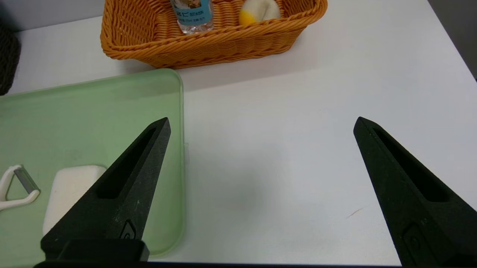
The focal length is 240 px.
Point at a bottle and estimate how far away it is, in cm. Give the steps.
Position in the image: (189, 17)
Edges: (176, 17), (212, 17)
Apparent size = 212 - 176 = 36 px
Actual size: about 5.5 cm
Distance from the camera = focal length * actual size / apparent size = 240 * 5.5 / 36 = 36.7 cm
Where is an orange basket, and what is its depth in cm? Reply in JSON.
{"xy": [143, 36], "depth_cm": 39.3}
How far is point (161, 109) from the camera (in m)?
0.365
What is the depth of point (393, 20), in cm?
38.3
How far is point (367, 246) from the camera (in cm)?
26.3
